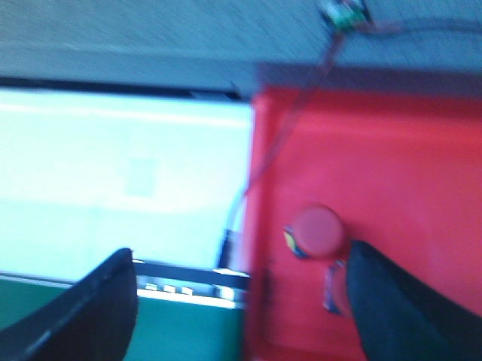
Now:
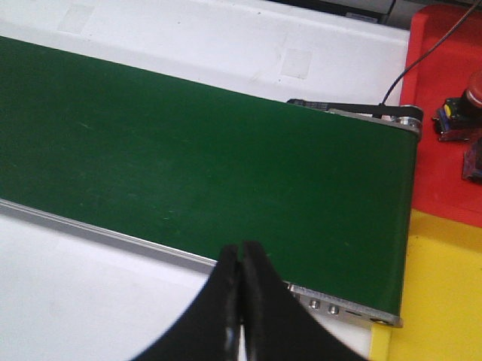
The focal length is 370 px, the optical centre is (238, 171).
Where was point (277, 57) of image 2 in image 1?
[118, 172]
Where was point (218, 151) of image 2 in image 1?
out of view
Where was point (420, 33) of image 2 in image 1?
[264, 126]
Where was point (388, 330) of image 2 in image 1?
out of view
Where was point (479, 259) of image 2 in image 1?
out of view
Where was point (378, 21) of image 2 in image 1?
[231, 97]
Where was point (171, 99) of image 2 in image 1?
out of view
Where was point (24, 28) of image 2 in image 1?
out of view
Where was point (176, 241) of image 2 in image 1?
out of view
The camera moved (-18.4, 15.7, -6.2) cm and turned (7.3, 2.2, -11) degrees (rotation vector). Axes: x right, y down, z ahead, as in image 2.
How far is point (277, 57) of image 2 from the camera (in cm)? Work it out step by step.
Match in image 1: (118, 172)
Lens distortion: small
With the camera's turn undone = (118, 172) rotated by (-7.3, -2.2, 11) degrees = (99, 195)
Shift in x = 99 - 277 = -178 px
Pixels from centre = 99 - 238 = -139 px
Depth = (focal length × move right - pixels from centre × move ahead) / shift = (370 × (-18.4) - (-139) × (-6.2)) / (-178) = (-6808 - 861.8) / (-178) = -7669.8 / (-178) = 43.1 cm
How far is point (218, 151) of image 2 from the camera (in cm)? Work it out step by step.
Match in image 1: out of view, so can't triangulate
Depth ≈ 30.3 cm
